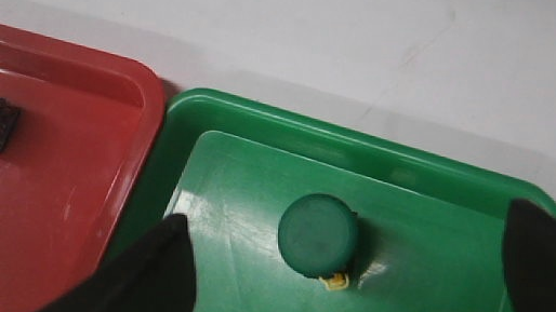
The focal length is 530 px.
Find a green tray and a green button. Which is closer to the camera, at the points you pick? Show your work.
Green tray: pixel (424, 308), depth ≈ 30.5 cm
Green button: pixel (318, 227), depth ≈ 24.9 cm
Compare the depths: 24.9 < 30.5
Closer: green button
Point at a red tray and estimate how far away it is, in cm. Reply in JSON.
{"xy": [73, 157], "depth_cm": 35.5}
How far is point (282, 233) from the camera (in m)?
0.251
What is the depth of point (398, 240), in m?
0.318
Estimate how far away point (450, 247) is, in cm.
31.4
